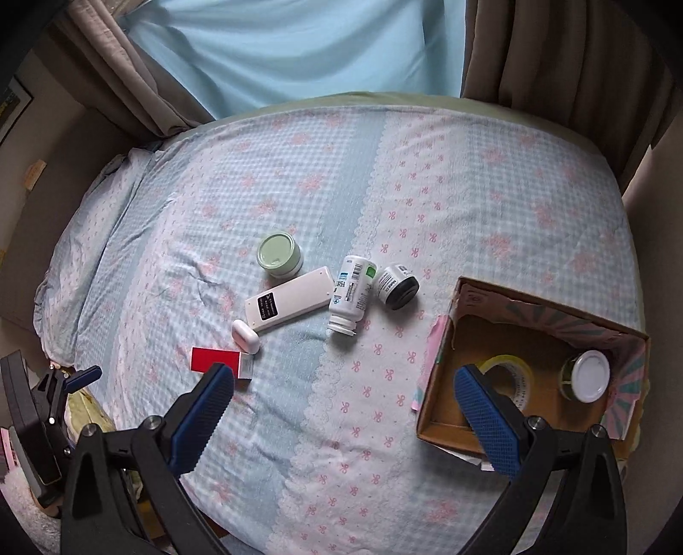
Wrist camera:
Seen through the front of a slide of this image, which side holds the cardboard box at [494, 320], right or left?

right

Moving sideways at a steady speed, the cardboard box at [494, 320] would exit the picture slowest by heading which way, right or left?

left

